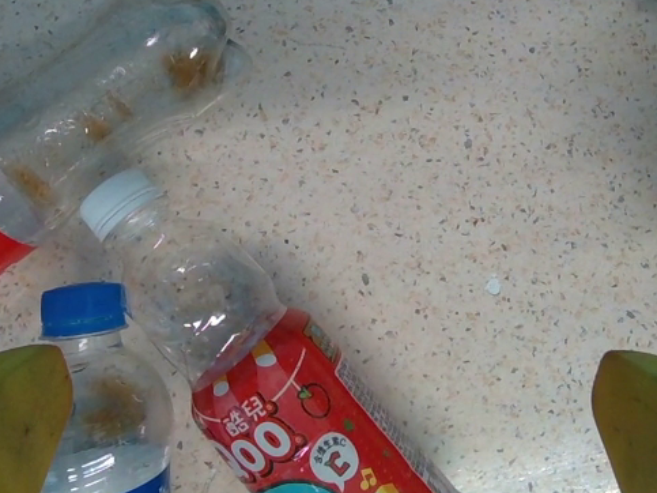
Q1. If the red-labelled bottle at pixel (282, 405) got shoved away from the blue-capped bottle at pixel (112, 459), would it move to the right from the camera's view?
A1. yes

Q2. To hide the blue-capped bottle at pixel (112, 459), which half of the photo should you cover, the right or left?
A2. left

